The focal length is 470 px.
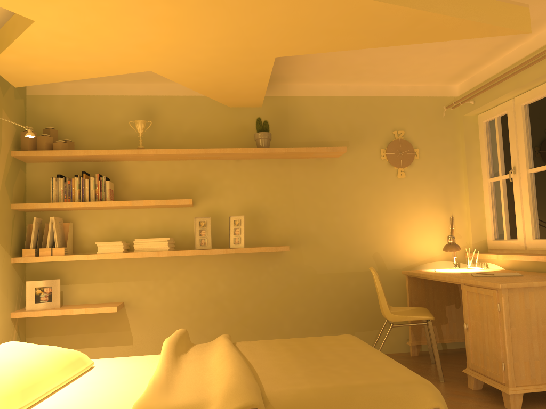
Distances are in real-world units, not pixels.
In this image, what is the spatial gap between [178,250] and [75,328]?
1.03m

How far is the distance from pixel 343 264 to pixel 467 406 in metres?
1.59

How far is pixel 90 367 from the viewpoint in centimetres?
251

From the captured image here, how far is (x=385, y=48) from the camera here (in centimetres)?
348

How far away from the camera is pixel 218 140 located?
4.08 metres

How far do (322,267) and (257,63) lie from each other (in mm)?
1883

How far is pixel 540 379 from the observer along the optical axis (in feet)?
9.00

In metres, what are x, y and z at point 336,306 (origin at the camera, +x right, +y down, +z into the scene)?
(0.55, 0.88, 4.10)

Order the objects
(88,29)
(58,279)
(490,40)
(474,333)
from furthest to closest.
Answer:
1. (58,279)
2. (490,40)
3. (474,333)
4. (88,29)

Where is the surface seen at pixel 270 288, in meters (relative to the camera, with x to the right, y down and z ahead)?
(-0.02, 0.72, 4.03)

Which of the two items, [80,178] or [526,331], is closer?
[526,331]

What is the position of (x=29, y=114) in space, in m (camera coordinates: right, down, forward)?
(-2.00, -0.74, 3.88)

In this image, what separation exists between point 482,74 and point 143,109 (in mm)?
2903

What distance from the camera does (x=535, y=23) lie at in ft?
10.4

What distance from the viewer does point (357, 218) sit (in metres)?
4.19

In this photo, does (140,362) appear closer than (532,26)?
Yes

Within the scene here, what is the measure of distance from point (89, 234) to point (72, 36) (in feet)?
5.94

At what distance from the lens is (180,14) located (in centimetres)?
234

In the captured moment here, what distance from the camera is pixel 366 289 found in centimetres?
414

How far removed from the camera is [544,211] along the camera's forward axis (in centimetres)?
356

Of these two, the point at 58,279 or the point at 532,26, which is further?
the point at 58,279

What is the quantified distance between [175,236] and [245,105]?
1.24m

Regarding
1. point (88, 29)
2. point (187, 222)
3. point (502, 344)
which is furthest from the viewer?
point (187, 222)
